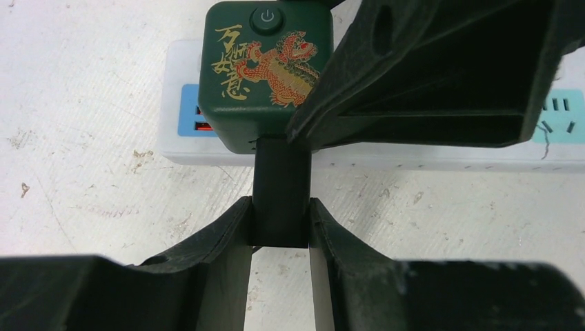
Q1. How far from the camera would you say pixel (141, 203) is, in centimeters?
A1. It's 22.6 cm away.

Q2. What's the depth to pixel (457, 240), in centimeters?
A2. Pixel (457, 240) sits about 21.9 cm away.

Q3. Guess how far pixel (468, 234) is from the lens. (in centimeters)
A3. Roughly 21.9 cm.

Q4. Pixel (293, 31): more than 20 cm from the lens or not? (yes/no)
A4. No

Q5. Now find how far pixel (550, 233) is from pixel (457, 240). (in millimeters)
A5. My estimate is 68 mm.

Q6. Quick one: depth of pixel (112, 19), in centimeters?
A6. Roughly 22.2 cm.

